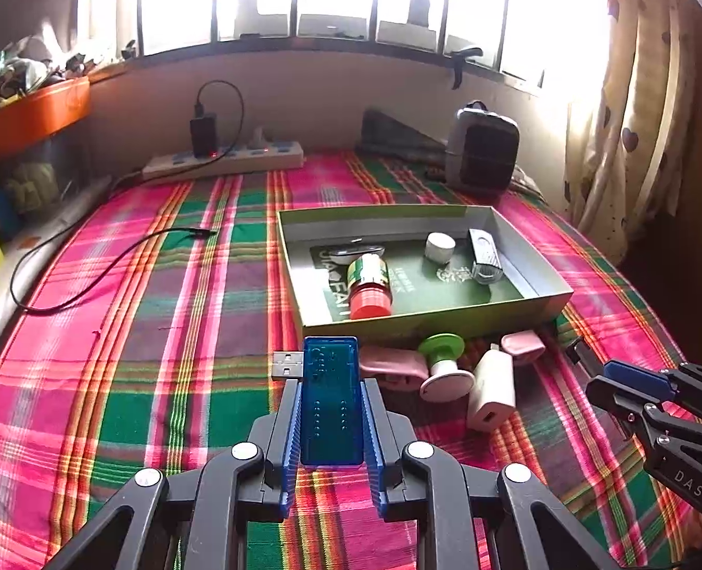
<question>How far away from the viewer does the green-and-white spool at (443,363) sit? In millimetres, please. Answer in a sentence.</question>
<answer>Relative to the camera, the green-and-white spool at (443,363) sits at a depth of 182 mm.</answer>
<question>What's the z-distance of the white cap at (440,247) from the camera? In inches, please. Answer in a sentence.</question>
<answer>The white cap at (440,247) is at a depth of 11.3 in.</answer>
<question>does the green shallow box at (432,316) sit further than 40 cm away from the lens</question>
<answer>No.</answer>
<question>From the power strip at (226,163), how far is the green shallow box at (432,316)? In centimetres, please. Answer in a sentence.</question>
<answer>The direct distance between the power strip at (226,163) and the green shallow box at (432,316) works out to 39.0 cm.</answer>
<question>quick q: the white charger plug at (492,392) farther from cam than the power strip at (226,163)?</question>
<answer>No.</answer>
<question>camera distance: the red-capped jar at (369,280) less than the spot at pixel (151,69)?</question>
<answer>Yes.</answer>
